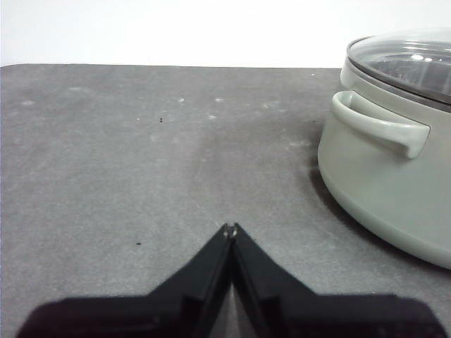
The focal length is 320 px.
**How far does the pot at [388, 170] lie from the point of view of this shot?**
23.5 centimeters

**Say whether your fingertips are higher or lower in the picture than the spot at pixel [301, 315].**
higher

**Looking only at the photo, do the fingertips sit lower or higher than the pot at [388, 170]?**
lower

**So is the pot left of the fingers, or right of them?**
right

